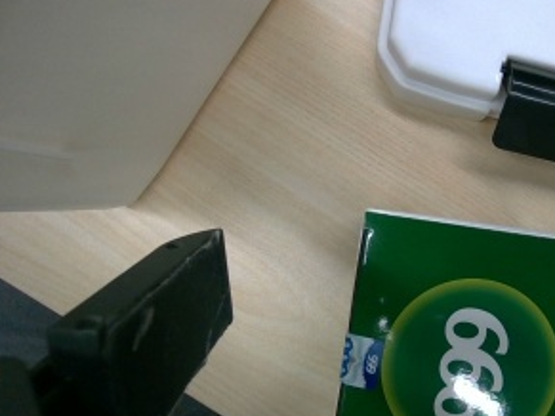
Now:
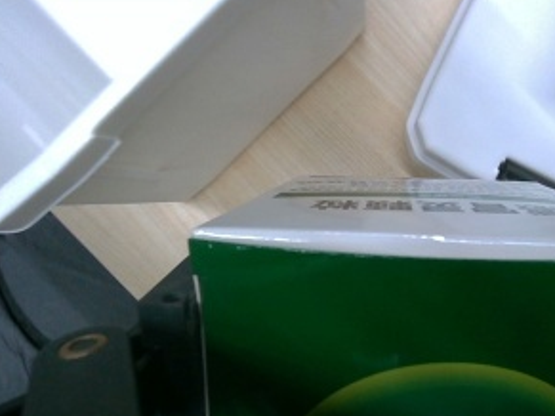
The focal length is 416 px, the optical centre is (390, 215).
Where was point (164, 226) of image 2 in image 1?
[114, 241]
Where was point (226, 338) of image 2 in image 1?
on the gripper
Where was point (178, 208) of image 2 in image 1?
[125, 217]
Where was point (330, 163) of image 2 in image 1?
[298, 120]
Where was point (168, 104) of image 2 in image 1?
[30, 21]
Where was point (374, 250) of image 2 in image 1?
moved
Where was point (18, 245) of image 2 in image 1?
out of view
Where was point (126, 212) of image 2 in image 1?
[63, 237]
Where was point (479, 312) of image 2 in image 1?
on the gripper
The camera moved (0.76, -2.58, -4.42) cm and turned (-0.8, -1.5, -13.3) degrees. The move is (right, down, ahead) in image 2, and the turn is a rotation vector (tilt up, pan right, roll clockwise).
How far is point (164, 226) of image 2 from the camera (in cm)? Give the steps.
Same point in image 1: (114, 241)
Lens distortion: small
Corrected for the turn = (114, 241) rotated by (0.8, 1.5, 13.3) degrees = (131, 173)
Disparity in y = 173 - 226 = -53 px
Pixels from centre = 173 - 215 = -42 px
Depth = (focal length * move down - pixels from centre * move ahead) / disparity = (416 * (-2.58) - (-42) * (-4.42)) / (-53) = (-1073.28 - 185.64) / (-53) = -1258.92 / (-53) = 23.8 cm
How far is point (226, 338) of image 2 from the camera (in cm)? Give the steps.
Same point in image 1: it moves with the camera, so can't triangulate
Depth by eye ≈ 5.7 cm
